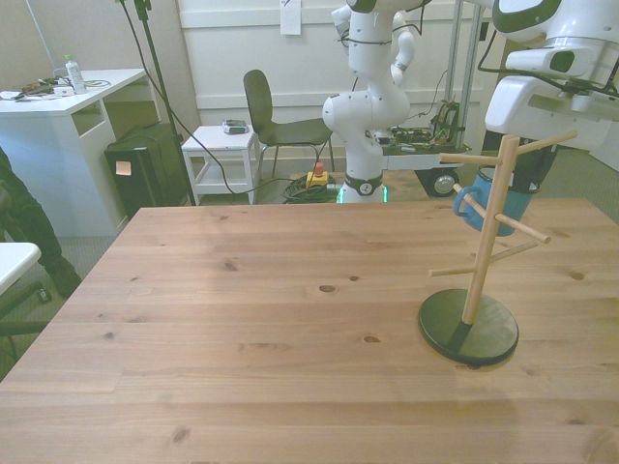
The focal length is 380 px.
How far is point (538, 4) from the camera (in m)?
0.492
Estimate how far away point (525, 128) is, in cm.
50.0
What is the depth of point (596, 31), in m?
0.456
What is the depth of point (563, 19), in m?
0.481
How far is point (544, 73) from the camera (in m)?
0.467
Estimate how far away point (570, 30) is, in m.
0.471
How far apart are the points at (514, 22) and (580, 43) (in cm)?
9.9
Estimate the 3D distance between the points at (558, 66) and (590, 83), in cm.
6.2
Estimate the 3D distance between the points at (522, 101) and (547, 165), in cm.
12.0
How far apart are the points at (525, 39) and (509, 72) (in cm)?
10.5
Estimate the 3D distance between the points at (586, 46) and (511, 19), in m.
0.111
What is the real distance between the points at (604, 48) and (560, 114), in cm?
8.4
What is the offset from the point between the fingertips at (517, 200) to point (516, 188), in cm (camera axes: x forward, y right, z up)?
-1.1, -0.8, 1.6
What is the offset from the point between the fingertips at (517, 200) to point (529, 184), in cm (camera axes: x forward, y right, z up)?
-2.1, 0.5, 2.2
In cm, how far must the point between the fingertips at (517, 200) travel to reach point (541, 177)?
4.4
